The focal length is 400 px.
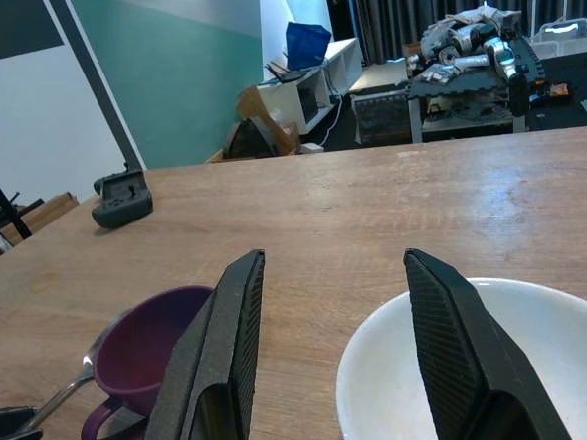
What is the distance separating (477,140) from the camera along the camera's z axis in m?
0.54

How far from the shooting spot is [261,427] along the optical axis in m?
0.25

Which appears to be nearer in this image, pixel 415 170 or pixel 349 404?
pixel 349 404

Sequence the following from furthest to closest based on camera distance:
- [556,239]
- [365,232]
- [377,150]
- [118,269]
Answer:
[377,150] > [118,269] > [365,232] > [556,239]

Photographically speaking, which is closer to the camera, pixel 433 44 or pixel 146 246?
pixel 146 246

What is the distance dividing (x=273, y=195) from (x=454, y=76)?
1.32 m

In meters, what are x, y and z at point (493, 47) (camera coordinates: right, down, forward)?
(0.748, -0.647, 1.482)

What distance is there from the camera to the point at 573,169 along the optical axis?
1.376 ft

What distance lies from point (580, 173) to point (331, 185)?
0.27 m

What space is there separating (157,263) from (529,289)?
0.38m

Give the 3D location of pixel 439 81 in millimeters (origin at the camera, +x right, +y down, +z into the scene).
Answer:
(576, -548, 1575)

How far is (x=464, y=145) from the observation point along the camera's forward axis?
0.54 m

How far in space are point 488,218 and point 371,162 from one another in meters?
0.21

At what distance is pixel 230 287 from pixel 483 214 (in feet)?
1.20

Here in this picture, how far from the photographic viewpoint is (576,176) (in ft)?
1.34

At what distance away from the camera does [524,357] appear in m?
0.07

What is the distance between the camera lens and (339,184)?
533 millimetres

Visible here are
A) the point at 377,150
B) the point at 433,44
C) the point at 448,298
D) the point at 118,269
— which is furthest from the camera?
the point at 433,44

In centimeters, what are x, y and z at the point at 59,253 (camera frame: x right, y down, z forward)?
(-33.9, 4.9, 57.4)

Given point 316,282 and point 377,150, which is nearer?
point 316,282

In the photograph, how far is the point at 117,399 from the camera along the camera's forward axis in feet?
0.72

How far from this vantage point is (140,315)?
25.8cm

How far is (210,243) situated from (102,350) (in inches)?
9.93
